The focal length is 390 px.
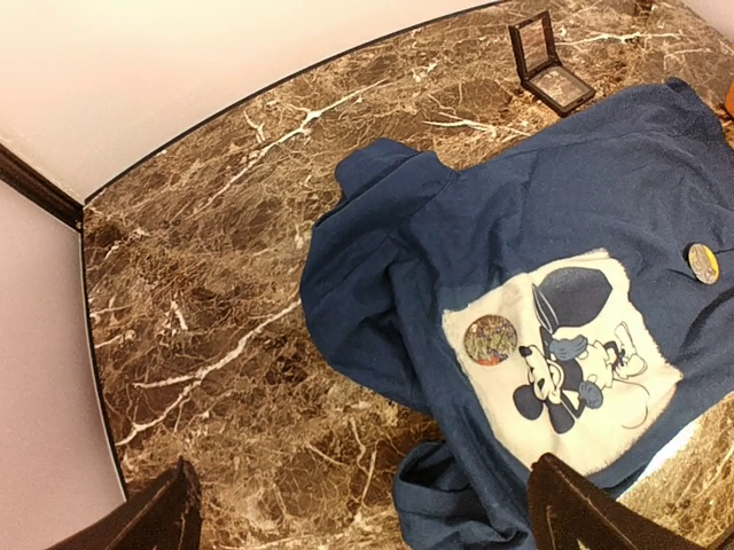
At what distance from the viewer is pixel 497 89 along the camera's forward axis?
41.0 centimetres

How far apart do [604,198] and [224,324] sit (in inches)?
15.53

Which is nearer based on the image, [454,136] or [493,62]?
[454,136]

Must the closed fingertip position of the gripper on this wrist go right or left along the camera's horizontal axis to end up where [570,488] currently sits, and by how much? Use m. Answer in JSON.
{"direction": "right", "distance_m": 0.045}

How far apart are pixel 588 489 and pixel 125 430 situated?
1.387 feet

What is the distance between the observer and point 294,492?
29.9 cm

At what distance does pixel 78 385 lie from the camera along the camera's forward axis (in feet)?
1.16

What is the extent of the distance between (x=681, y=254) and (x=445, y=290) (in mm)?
243

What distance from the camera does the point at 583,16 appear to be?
44.1 cm

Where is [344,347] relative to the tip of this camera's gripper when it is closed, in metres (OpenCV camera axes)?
(-0.013, 0.005, 0.228)

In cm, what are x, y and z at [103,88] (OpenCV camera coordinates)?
(-32.4, -24.0, 39.2)

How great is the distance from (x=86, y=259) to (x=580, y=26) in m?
0.77

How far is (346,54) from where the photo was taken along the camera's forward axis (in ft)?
1.57

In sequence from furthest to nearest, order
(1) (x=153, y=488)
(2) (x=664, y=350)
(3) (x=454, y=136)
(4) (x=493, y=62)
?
1. (4) (x=493, y=62)
2. (3) (x=454, y=136)
3. (2) (x=664, y=350)
4. (1) (x=153, y=488)

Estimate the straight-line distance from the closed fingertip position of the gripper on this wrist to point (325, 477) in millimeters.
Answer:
239

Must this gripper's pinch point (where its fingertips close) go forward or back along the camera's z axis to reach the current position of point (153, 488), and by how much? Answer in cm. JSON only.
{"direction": "back", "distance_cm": 1.9}

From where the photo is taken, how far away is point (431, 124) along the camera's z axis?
0.41 metres

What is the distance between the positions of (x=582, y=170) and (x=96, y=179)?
0.65 metres

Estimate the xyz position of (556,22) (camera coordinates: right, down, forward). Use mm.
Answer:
(293, -373, 443)

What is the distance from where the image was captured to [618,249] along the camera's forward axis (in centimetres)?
30.5

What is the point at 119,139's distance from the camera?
466 mm

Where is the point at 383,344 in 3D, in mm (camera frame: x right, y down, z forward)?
(21, 54, 311)

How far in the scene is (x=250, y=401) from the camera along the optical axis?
33.5 centimetres

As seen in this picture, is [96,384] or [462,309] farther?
[96,384]

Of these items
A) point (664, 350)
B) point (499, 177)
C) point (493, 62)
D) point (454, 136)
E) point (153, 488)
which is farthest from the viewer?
point (493, 62)

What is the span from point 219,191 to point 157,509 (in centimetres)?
40.4

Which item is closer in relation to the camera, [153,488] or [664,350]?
[153,488]
